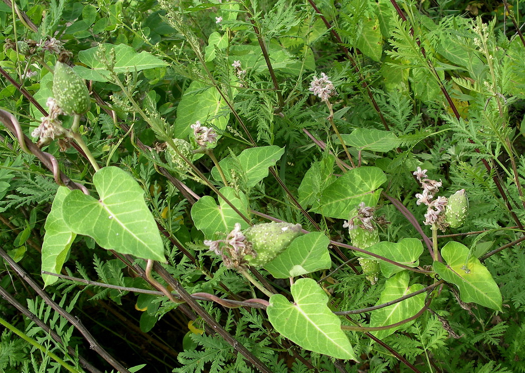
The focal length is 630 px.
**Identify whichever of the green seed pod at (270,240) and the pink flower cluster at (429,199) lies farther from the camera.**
The pink flower cluster, I'd say.

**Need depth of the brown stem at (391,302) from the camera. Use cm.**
Approximately 56.5 cm.

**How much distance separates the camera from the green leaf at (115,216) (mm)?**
Approximately 459 mm.

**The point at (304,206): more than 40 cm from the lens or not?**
yes

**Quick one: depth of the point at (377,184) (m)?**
I'd say 0.653 m.

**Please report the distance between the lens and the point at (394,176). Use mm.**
703 mm from the camera.

